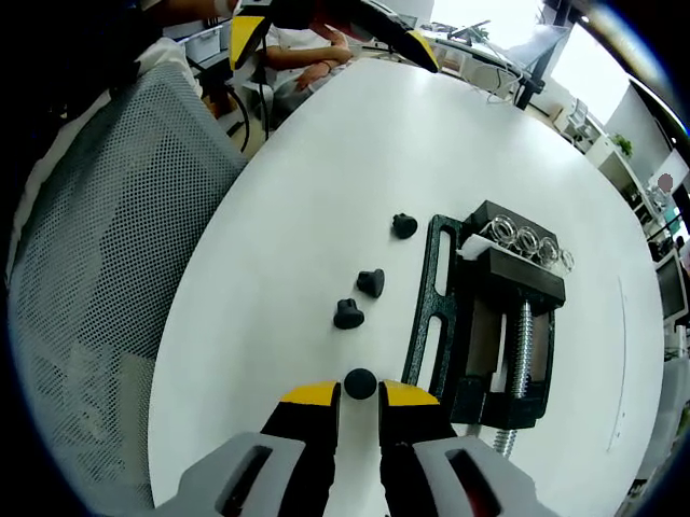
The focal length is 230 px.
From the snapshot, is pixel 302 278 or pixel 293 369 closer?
pixel 293 369

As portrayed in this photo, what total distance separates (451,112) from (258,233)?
33.4 centimetres

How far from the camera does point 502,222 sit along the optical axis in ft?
0.40

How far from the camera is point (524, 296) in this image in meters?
0.12

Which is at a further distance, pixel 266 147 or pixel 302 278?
pixel 266 147

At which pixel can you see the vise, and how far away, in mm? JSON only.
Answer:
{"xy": [496, 312], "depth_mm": 126}

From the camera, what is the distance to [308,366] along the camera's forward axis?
0.433ft

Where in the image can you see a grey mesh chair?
(108,214)

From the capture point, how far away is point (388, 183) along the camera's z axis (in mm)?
191

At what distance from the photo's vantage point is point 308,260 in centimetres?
15.8

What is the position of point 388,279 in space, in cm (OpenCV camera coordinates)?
(2.3, 0.4, 15.7)

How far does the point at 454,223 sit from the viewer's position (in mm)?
173

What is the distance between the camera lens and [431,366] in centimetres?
13.5

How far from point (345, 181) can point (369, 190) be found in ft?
0.07

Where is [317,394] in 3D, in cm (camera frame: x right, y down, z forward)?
(-1.7, 5.2, 8.9)

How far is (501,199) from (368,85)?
285 mm

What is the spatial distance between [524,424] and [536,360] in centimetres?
5.0

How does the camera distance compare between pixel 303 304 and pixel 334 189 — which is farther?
pixel 334 189

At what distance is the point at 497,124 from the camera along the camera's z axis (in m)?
0.28
